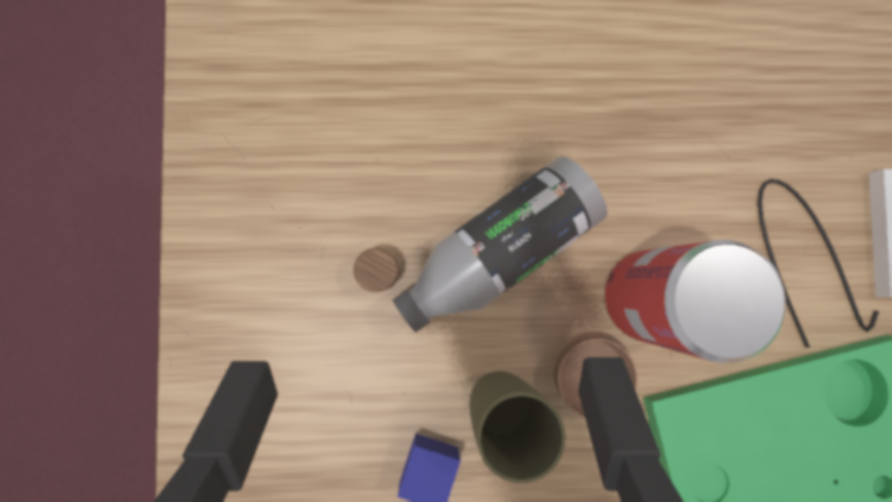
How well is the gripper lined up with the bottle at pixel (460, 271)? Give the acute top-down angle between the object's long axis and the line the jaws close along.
35°
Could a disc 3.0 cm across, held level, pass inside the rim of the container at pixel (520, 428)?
Yes
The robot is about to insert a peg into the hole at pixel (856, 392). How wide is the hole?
5.2 cm
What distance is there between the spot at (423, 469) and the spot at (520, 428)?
8.0 cm
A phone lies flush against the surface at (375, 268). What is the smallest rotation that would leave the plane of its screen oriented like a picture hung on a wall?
90°
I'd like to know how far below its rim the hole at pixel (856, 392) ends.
1.4 cm
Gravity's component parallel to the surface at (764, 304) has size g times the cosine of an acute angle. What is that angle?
90°
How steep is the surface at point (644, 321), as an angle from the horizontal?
90°
